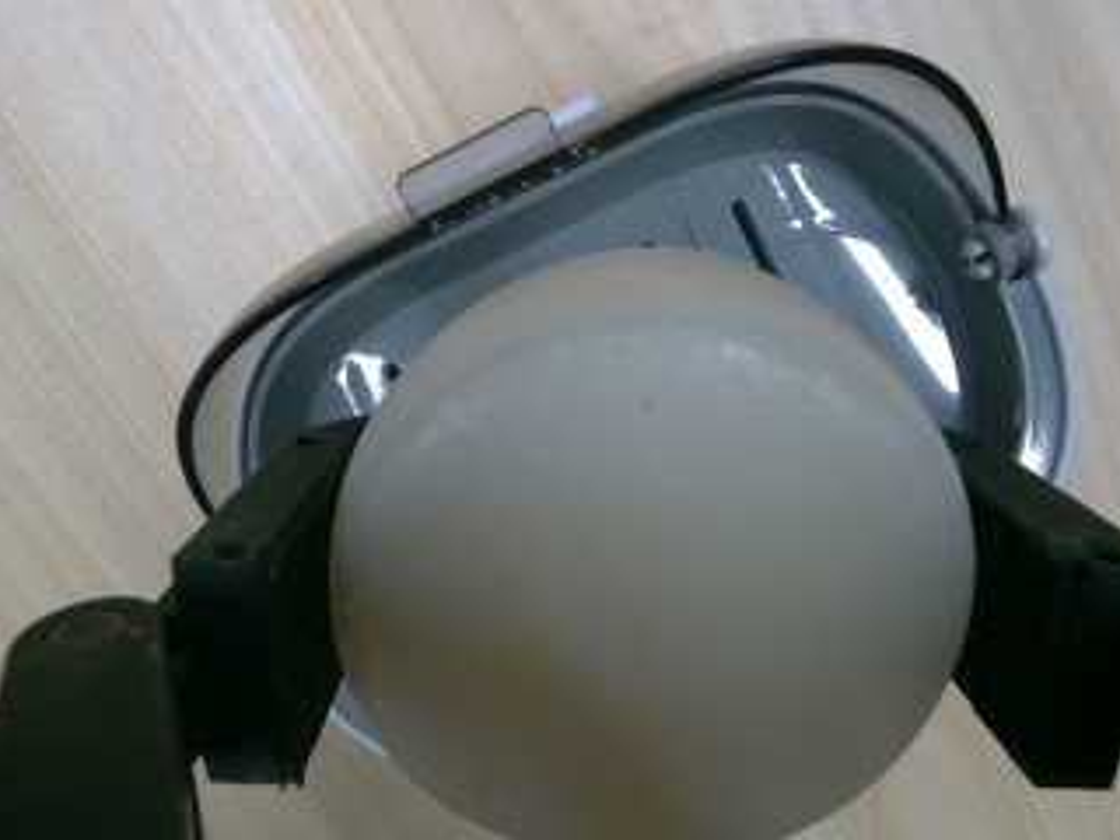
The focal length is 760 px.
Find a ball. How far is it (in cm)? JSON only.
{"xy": [645, 540], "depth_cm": 7.0}
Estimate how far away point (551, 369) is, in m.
0.066
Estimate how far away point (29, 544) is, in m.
0.173
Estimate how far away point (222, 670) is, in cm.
6.8
